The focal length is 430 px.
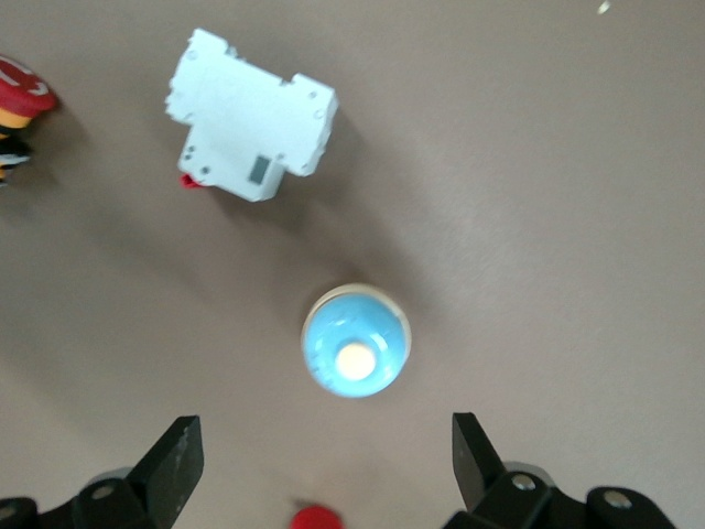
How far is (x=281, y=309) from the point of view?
262mm

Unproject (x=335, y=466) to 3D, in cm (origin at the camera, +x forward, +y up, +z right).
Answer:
(28.1, -13.3, -1.3)

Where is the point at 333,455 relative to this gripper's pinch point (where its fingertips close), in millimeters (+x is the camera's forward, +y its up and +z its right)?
(115, -65, -3)

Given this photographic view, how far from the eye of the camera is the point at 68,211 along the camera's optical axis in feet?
0.84

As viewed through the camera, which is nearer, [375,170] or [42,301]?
[375,170]

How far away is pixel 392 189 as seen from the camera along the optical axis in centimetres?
24.6

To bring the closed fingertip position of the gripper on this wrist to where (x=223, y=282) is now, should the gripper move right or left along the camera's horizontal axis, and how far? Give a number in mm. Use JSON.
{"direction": "left", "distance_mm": 70}

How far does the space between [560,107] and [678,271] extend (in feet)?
0.39

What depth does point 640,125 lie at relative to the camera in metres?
0.23

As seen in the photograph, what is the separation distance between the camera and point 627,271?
25.0cm

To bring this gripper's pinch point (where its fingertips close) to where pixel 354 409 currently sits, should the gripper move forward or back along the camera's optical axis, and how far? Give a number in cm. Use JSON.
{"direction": "forward", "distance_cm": 10.9}

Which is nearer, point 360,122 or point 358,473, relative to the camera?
point 360,122

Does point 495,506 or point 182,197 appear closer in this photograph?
point 495,506

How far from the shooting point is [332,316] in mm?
233

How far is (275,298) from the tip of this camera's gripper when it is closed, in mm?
111

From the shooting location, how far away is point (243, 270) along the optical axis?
0.847 feet

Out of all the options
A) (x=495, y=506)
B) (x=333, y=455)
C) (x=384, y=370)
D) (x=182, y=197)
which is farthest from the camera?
(x=333, y=455)

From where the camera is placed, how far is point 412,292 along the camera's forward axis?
0.26 m

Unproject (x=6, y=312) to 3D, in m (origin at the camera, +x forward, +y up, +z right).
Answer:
(0.268, -0.029, -0.222)

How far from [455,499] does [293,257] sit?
193mm

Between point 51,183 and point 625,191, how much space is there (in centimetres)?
33.6

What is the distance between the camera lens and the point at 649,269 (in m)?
0.25

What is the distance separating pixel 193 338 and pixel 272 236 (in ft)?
0.27

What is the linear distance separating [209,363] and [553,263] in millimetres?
219

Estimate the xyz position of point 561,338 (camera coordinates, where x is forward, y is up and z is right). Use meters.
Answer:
(0.259, -0.044, 0.126)

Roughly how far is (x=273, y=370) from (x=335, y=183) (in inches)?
4.84

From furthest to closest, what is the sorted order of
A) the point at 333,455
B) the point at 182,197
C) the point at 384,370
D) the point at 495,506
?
the point at 333,455 → the point at 182,197 → the point at 384,370 → the point at 495,506
